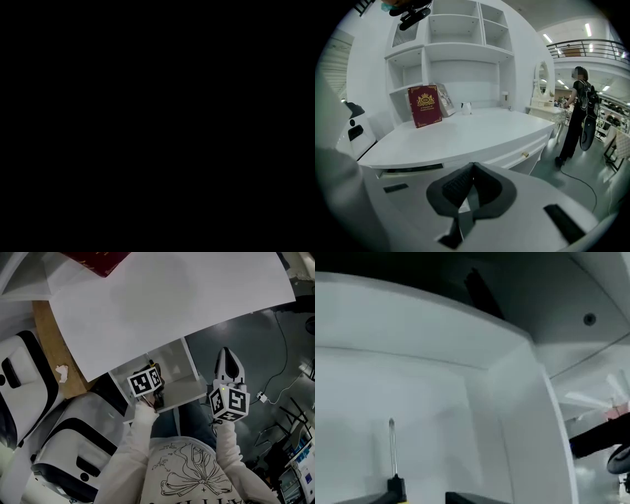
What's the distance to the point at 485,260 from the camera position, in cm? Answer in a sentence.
The range from the camera to the point at 485,260 is 33.6 centimeters.
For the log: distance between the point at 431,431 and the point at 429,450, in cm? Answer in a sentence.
A string stretched from the point at 431,431 to the point at 429,450 would measure 2.0 centimeters.
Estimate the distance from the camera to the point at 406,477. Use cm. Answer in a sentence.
The point at 406,477 has a depth from the camera of 12.2 centimeters.
